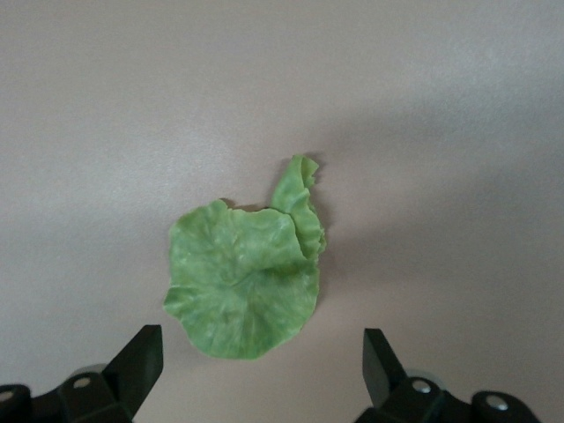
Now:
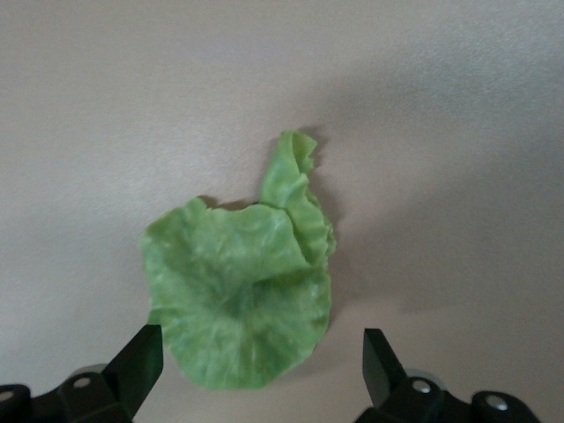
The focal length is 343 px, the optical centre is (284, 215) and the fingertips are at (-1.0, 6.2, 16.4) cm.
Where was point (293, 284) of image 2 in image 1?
[289, 273]
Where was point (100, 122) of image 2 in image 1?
[145, 132]
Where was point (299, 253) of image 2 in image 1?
[298, 249]
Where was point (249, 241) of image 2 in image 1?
[260, 237]
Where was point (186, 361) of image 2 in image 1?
[195, 333]
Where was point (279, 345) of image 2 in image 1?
[273, 323]
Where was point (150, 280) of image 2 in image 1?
[174, 262]
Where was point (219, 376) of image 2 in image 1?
[224, 345]
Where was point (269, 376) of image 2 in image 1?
[263, 349]
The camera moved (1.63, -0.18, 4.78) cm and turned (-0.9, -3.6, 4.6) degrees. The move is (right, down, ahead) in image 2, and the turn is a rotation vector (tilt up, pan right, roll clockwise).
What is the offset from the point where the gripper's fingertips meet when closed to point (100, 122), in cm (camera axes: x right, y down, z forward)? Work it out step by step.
Same point in image 1: (145, 132)
Lens distortion: small
Without the rotation = (145, 132) rotated by (0.9, 3.6, -4.6) degrees = (163, 139)
Shift in x = 163 - 100 = 63 px
Pixels from centre = 163 - 284 = -121 px
Depth = (focal length * move right - pixels from centre * move ahead) / shift = (343 * 1.63 - (-121) * 4.78) / 63 = (559.09 - (-578.38)) / 63 = 1137.47 / 63 = 18.1 cm
Right of the camera = (x - centre x) * depth / focal length = (100 - 284) * 18.1 / 343 = -9.7 cm
Down from the camera = (y - centre y) * depth / focal length = (122 - 215) * 18.1 / 343 = -4.9 cm
From the fingertips = (right, down, depth) - fingertips = (-9.7, -4.9, 18.1) - (-1.0, 6.2, 16.4) = (-8.7, -11.1, 1.7) cm
Would the fingertips close on that exact spot? no
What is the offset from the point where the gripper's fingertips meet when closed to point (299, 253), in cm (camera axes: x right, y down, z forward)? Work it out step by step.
Same point in image 1: (298, 249)
Lens distortion: small
Without the rotation = (298, 249) rotated by (0.9, 3.6, -4.6) degrees = (322, 242)
Shift in x = 322 - 299 = 23 px
Pixels from centre = 322 - 284 = 38 px
Depth = (focal length * move right - pixels from centre * move ahead) / shift = (343 * 1.63 - 38 * 4.78) / 23 = (559.09 - 181.64) / 23 = 377.45 / 23 = 16.4 cm
Right of the camera = (x - centre x) * depth / focal length = (299 - 284) * 16.4 / 343 = 0.7 cm
Down from the camera = (y - centre y) * depth / focal length = (253 - 215) * 16.4 / 343 = 1.8 cm
From the fingertips = (right, down, depth) - fingertips = (0.7, 1.8, 16.4) - (-1.0, 6.2, 16.4) = (1.7, -4.4, 0.0) cm
Would the fingertips close on that exact spot? no
